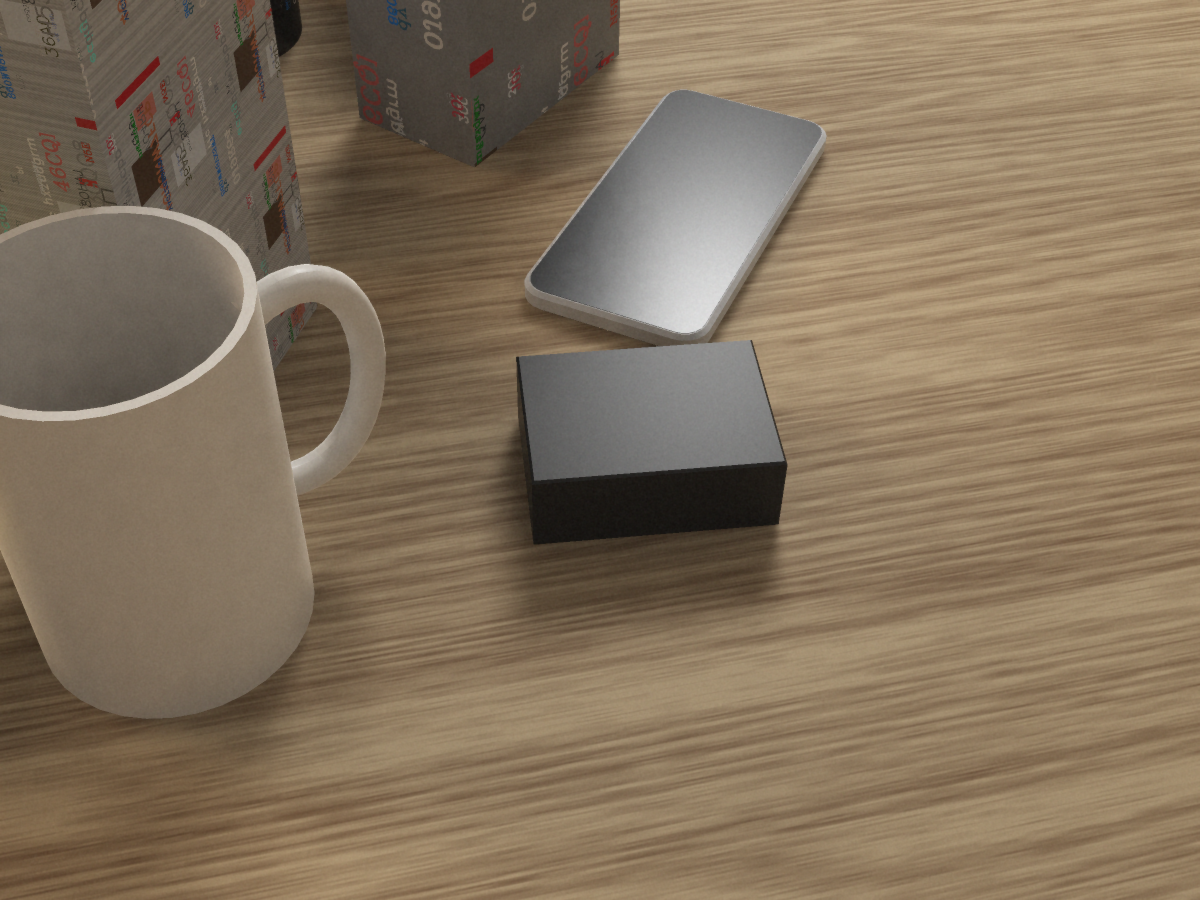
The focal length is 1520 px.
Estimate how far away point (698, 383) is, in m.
0.467
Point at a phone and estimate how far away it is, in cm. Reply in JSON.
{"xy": [677, 220], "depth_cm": 55.7}
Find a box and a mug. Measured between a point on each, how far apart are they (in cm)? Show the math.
Box: pixel (648, 442), depth: about 44.9 cm
Mug: pixel (172, 476), depth: about 35.3 cm
Offset in the image plane: about 11.4 cm
Depth offset = 44.9 - 35.3 = 9.6 cm
Straight-line distance = sqrt(offset in the image plane^2 + depth offset^2) = sqrt(11.4^2 + 9.6^2) = 14.9 cm
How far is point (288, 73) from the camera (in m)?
0.636
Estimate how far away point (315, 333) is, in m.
0.523
